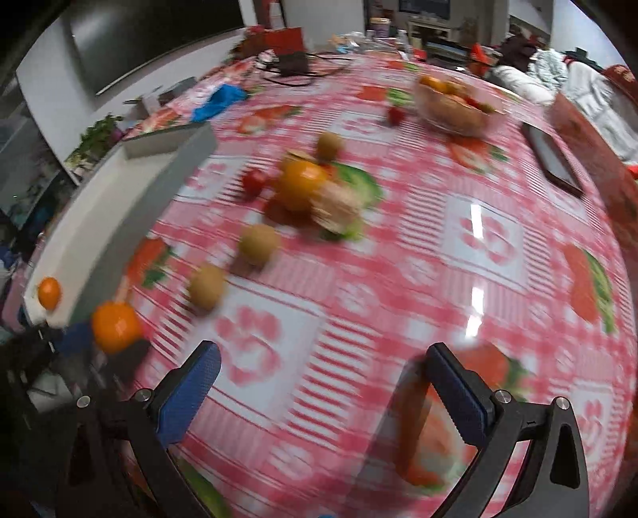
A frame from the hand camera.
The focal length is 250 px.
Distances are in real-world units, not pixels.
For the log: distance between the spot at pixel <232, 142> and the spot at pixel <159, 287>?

0.184 metres.

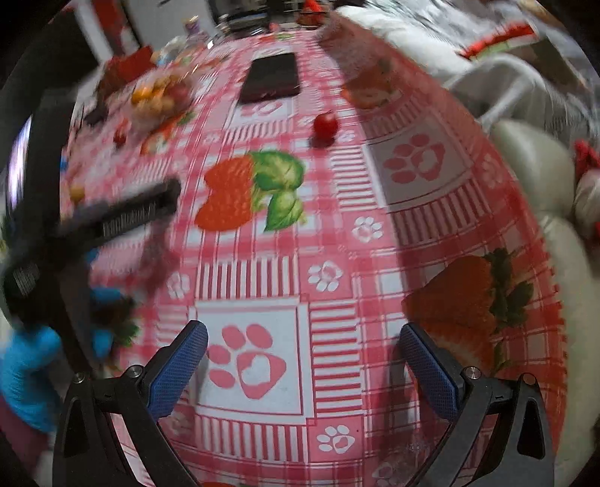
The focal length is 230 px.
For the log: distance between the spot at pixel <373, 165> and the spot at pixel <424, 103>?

0.069 metres.

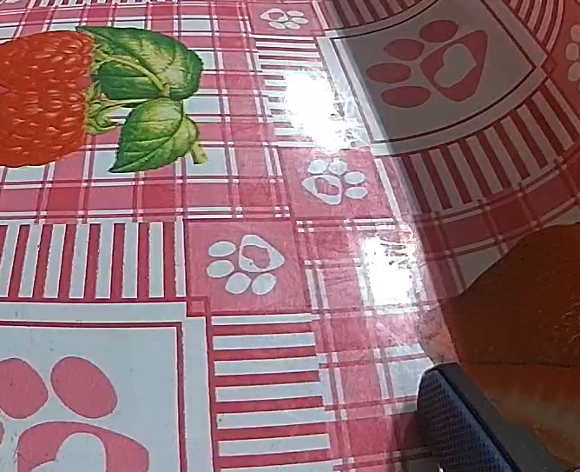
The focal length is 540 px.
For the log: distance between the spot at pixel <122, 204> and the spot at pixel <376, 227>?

0.071 metres.

